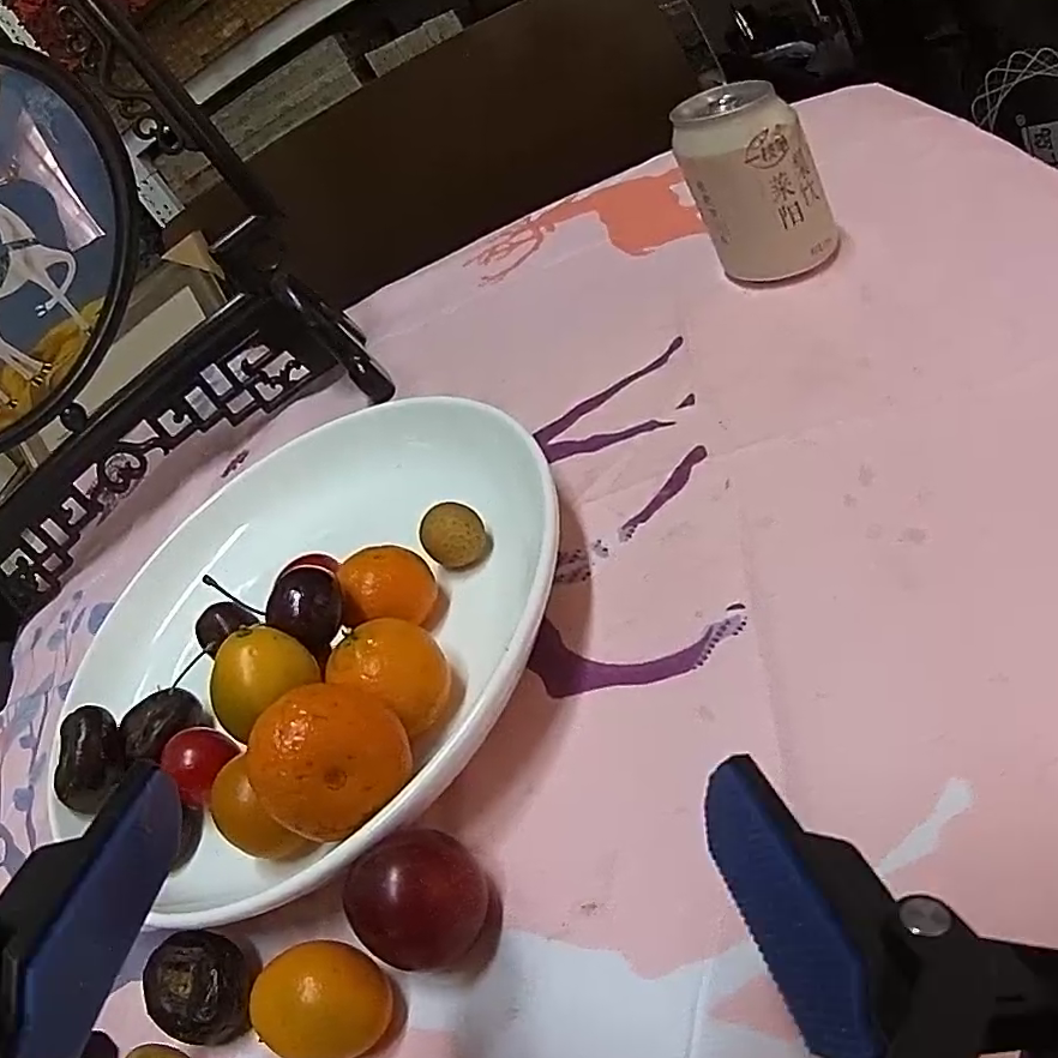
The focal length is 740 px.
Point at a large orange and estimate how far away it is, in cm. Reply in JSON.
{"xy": [329, 759], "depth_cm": 18.9}
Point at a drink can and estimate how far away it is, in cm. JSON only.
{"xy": [753, 182], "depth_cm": 27.6}
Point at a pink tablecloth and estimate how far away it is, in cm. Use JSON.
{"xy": [998, 625], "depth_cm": 15.5}
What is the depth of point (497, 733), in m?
0.233
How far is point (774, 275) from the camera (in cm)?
30.7
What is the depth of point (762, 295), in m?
0.312
